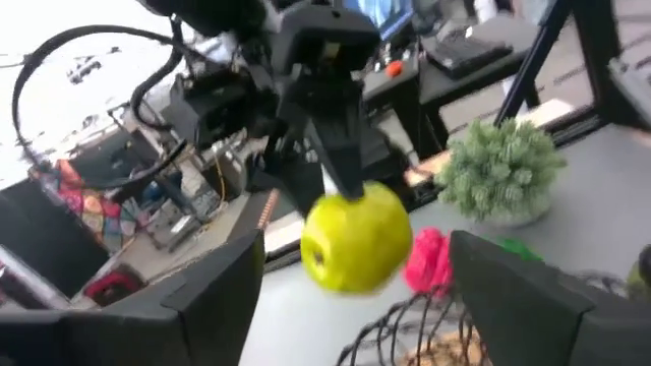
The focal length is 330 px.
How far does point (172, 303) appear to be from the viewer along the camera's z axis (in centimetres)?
6.0

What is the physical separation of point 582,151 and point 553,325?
0.56 m

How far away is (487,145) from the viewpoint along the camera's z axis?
1.374 feet

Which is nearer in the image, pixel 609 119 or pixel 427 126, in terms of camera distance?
pixel 609 119

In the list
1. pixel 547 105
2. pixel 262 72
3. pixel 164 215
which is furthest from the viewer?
pixel 164 215

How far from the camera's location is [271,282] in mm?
665

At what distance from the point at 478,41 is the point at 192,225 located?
3838mm

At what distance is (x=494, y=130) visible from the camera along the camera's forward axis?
420 mm

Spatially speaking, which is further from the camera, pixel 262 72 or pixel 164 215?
pixel 164 215

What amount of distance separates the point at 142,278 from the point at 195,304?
396.7 cm

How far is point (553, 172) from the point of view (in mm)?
385

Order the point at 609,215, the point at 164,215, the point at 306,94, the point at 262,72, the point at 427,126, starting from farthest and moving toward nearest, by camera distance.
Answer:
1. the point at 164,215
2. the point at 427,126
3. the point at 609,215
4. the point at 262,72
5. the point at 306,94

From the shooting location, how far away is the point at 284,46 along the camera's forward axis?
187 mm

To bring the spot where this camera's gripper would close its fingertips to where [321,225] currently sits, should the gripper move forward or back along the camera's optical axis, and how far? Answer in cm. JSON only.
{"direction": "forward", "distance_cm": 9.8}

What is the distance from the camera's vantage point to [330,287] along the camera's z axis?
210 millimetres

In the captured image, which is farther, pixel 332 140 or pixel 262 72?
pixel 262 72

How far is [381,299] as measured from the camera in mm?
470

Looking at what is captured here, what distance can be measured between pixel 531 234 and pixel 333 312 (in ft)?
0.98

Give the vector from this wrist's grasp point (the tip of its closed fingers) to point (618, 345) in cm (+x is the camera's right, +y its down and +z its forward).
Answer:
(3.6, 0.6, -5.8)

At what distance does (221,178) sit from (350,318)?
13.221ft

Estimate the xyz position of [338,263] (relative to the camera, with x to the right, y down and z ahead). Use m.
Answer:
(0.006, 0.047, 0.200)

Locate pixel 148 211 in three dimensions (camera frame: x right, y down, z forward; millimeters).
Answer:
(-2192, 315, 3981)

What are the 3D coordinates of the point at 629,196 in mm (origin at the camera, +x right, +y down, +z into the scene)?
(362, 13, 393)

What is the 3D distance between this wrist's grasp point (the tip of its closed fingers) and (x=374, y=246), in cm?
9.0

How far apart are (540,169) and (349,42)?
0.32 meters

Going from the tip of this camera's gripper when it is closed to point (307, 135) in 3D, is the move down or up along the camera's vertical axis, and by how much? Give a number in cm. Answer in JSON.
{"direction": "up", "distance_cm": 5.2}

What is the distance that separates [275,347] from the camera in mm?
508
